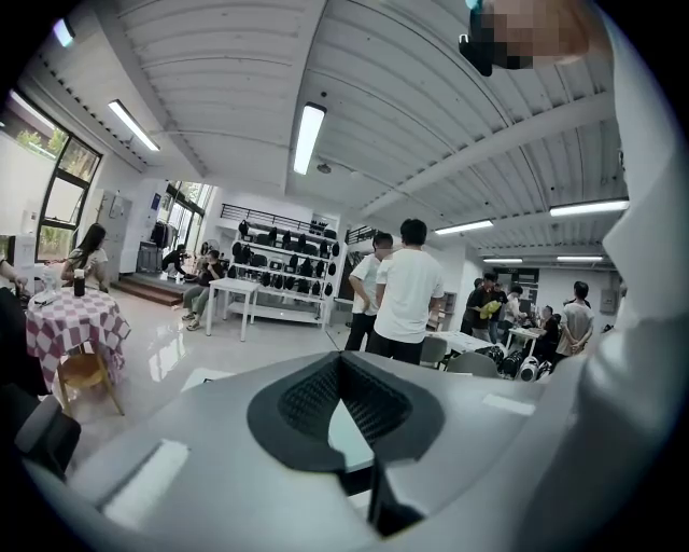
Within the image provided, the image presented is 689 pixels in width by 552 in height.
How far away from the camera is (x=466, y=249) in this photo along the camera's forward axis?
13.743 feet

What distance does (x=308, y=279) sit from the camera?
3.210 m

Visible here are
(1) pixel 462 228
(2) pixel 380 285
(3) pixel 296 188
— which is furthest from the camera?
(3) pixel 296 188

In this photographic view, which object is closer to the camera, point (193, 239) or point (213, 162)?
point (213, 162)

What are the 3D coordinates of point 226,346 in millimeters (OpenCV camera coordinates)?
(-1481, 961, 1752)

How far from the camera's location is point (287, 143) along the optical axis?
174.6 centimetres

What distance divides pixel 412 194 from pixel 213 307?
14.425 ft

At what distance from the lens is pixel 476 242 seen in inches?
155.10

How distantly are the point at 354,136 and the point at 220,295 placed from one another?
363.3 cm

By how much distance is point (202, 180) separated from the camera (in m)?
2.703

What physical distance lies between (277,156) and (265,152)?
210 millimetres

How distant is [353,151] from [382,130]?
56.4cm

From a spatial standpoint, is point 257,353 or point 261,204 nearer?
point 257,353

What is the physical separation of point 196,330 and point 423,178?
13.304 feet

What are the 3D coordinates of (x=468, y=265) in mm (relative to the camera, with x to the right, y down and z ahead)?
(3949, -217, 4242)

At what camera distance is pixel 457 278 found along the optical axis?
4278 mm

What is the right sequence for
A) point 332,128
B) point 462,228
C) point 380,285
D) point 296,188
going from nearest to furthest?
point 380,285
point 332,128
point 462,228
point 296,188

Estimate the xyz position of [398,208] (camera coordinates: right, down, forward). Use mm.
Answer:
(1336, -1474, 3463)

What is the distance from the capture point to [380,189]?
2898 mm

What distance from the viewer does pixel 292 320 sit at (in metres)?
3.384

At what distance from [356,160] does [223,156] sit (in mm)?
2438

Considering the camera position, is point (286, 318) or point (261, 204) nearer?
point (286, 318)

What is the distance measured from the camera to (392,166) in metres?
2.169
